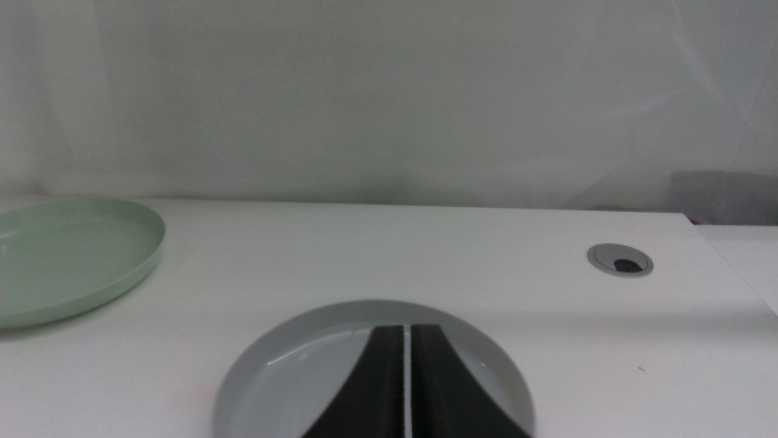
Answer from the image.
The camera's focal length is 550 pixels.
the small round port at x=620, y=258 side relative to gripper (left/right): Right.
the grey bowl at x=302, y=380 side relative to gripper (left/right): Left.
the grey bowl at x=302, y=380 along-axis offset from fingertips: 191 mm.
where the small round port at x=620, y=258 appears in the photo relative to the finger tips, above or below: Above.
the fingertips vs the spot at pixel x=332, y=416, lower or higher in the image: Higher.
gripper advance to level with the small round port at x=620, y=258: 370 mm.
